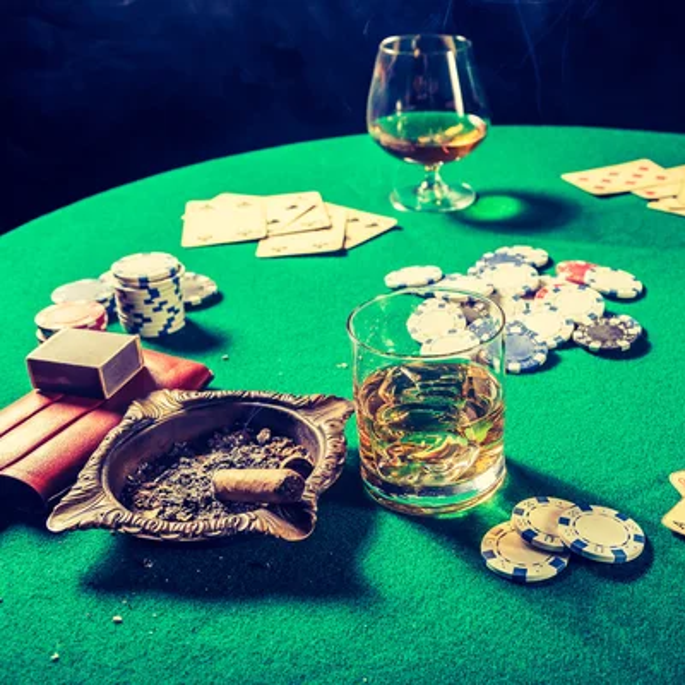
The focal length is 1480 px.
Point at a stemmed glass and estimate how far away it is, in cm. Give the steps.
Position in the image: (427, 113)
Endpoints: (420, 35), (435, 211)
Apparent span = sqrt((435 - 420)^2 + (211 - 35)^2) = 177 px
Real span ≈ 11.3 cm
Depth = focal length * real span / apparent span = 1480 * 11.3 / 177 = 94.5 cm
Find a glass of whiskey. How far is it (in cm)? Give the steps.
Position in the image: (428, 399)
Endpoints: (423, 288), (435, 514)
Apparent span = sqrt((435 - 423)^2 + (514 - 288)^2) = 226 px
Real span ≈ 9.9 cm
Depth = focal length * real span / apparent span = 1480 * 9.9 / 226 = 64.8 cm
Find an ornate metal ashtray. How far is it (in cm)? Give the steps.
Position in the image: (190, 425)
Endpoints: (50, 514), (345, 435)
Apparent span = sqrt((345 - 50)^2 + (514 - 435)^2) = 305 px
Real span ≈ 13.4 cm
Depth = focal length * real span / apparent span = 1480 * 13.4 / 305 = 65.0 cm
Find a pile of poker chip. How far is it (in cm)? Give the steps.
Position in the image: (523, 307)
Endpoints: (386, 283), (636, 321)
Apparent span = sqrt((636 - 386)^2 + (321 - 283)^2) = 253 px
Real span ≈ 13.7 cm
Depth = focal length * real span / apparent span = 1480 * 13.7 / 253 = 80.1 cm
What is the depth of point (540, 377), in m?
0.750
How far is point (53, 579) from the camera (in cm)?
60.6
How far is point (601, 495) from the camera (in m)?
0.656
